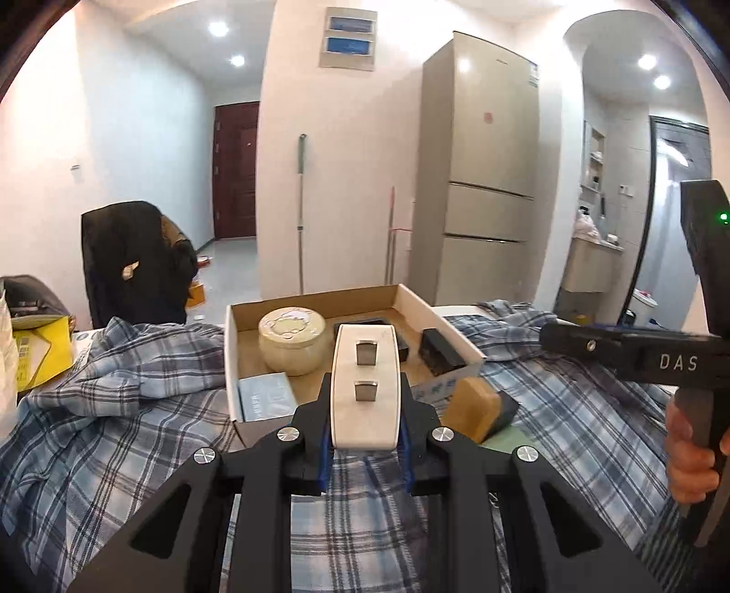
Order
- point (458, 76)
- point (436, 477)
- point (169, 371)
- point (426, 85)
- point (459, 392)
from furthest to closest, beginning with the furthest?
point (426, 85) → point (458, 76) → point (169, 371) → point (459, 392) → point (436, 477)

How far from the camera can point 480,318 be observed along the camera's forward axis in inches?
16.60

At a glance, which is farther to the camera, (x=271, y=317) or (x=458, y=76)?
(x=458, y=76)

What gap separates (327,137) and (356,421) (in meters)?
1.643

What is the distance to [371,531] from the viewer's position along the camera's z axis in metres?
0.142

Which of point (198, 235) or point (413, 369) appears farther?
point (198, 235)

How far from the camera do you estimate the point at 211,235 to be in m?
3.752

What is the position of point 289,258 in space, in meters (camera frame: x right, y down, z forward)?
(-0.453, -0.297, 1.637)

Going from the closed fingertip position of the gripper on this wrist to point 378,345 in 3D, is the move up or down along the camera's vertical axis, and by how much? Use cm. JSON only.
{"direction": "up", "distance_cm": 2.0}

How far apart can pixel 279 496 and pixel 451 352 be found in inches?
10.00

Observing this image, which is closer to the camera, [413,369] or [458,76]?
[413,369]

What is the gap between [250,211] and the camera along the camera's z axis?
12.473ft

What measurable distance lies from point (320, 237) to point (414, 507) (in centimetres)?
158.6

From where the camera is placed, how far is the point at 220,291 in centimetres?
223.9

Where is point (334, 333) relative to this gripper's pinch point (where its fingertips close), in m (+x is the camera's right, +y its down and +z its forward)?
(-0.035, -0.005, 0.203)

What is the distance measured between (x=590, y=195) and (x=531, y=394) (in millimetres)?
2599

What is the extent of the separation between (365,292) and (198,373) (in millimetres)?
239

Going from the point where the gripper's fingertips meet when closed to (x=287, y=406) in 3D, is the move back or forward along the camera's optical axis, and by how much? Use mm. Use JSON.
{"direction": "forward", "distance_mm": 86}

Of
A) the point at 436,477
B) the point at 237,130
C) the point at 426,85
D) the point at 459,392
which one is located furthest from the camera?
the point at 237,130

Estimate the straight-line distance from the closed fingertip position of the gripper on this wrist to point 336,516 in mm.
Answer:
110

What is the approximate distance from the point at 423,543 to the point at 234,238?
177.12 inches

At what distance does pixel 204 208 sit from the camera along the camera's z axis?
3.372 metres

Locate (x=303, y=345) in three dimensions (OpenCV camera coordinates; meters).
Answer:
(-0.058, 0.036, 0.263)

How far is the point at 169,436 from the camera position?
18.2 centimetres

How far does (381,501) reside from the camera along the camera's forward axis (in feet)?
0.539

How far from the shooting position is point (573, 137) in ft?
3.684

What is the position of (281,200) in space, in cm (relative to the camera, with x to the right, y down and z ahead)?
(-47.8, -62.1, 148.0)
